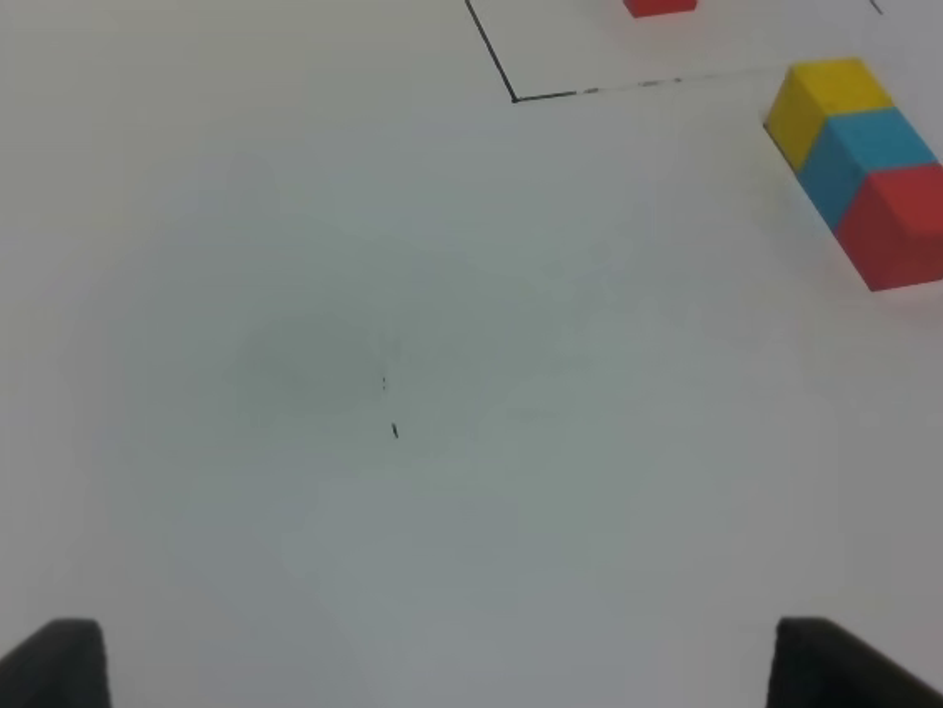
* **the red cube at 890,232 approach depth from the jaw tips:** 341 millimetres
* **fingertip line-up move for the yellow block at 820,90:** 191 millimetres right, 23 millimetres up
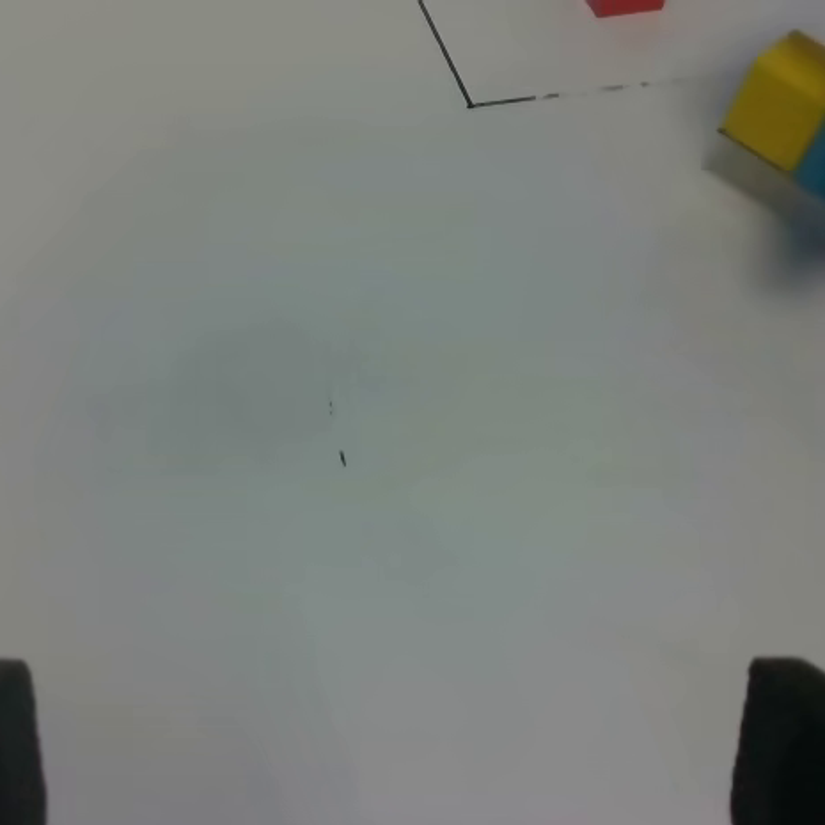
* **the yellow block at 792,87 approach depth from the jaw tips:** 364 millimetres
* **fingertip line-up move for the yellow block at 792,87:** 172 millimetres right, 31 millimetres up
